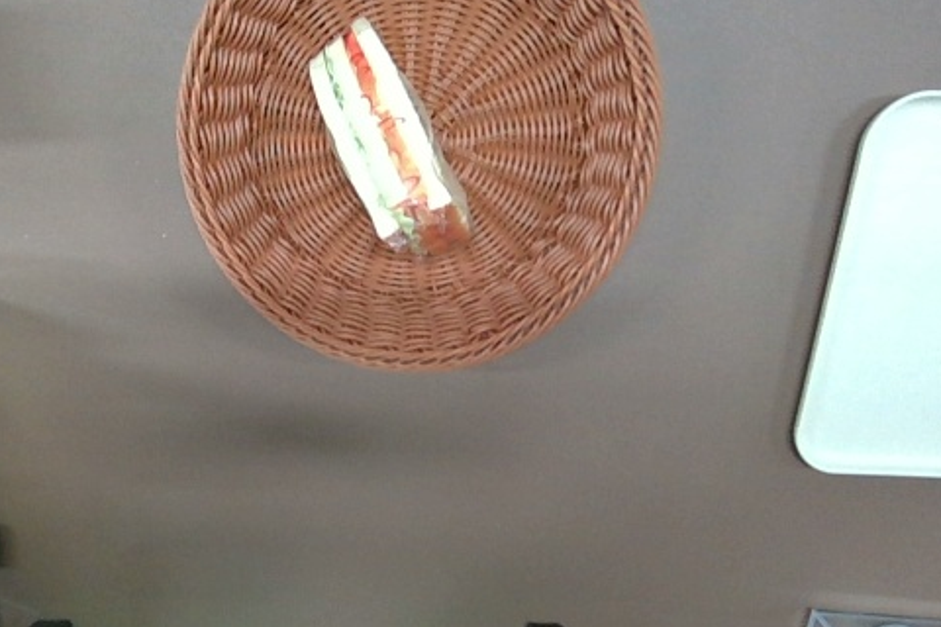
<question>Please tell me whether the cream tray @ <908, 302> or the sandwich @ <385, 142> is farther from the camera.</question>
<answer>the cream tray</answer>
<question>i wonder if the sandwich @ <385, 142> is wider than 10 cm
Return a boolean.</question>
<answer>false</answer>
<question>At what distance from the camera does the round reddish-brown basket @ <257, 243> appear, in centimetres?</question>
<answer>about 51.9 cm</answer>
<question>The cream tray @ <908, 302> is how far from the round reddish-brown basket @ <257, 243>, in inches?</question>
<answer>about 17.9 in</answer>
